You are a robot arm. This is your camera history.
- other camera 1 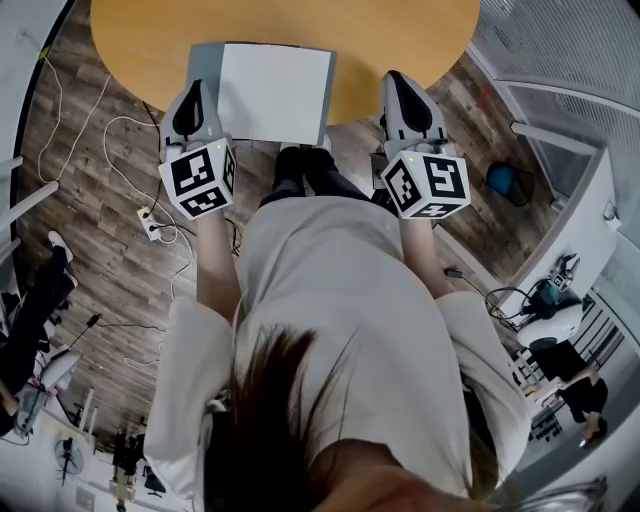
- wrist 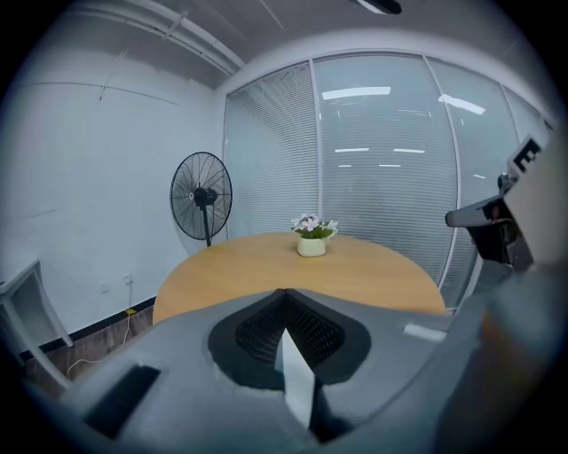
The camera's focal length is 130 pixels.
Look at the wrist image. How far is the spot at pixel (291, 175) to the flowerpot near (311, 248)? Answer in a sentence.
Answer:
That's roughly 29.2 inches.
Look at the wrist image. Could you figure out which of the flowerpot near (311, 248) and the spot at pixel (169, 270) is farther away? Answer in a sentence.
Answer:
It's the spot at pixel (169, 270).
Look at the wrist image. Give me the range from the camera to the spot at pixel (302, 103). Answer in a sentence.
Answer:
The spot at pixel (302, 103) sits about 36.2 inches away.
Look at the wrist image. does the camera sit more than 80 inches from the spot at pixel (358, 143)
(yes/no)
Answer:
no
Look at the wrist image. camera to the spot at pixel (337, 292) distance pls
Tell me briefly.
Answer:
Depth: 12.6 inches.
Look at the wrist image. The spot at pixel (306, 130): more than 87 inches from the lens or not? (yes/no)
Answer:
no
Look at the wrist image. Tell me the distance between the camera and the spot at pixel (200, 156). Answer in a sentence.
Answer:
The depth is 39.7 inches.
